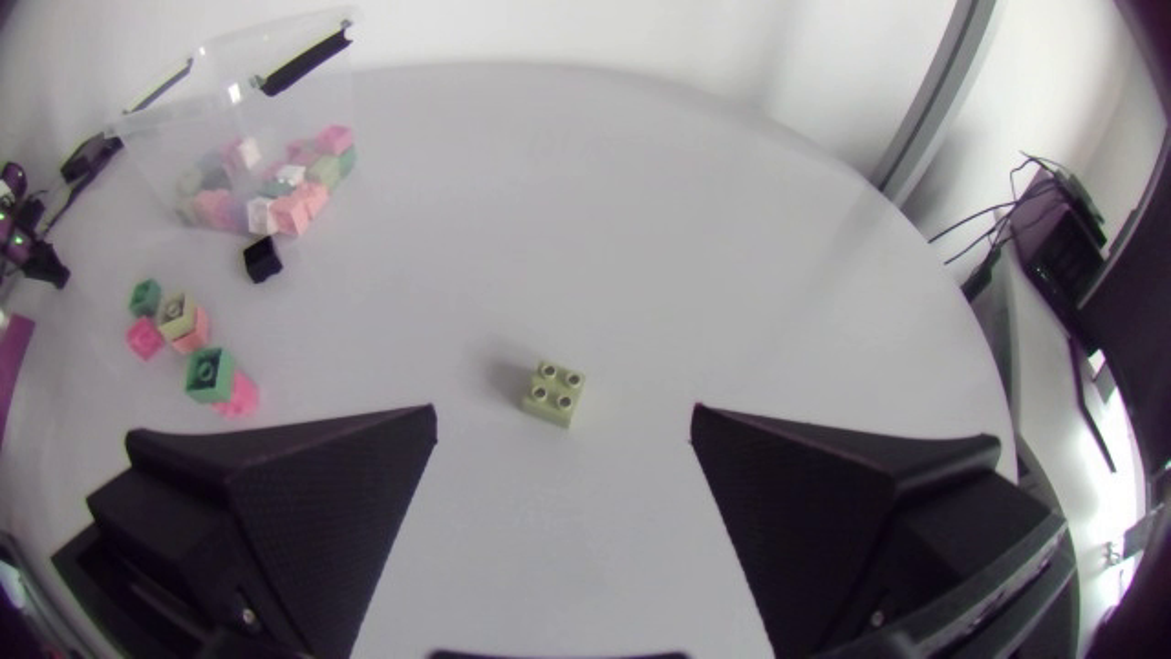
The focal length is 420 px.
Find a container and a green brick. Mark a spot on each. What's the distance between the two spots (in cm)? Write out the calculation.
Container: pixel (238, 136), depth ≈ 21.3 cm
Green brick: pixel (551, 399), depth ≈ 24.8 cm
Difference in the image plane ≈ 29.4 cm
Depth difference = 24.8 − 21.3 = 3.5 cm
Total distance = √(difference in the image plane² + depth difference²) = √(29.4² + 3.5²) = 29.6 cm
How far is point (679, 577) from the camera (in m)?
0.20
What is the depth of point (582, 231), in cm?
36.1
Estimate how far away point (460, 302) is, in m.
0.31
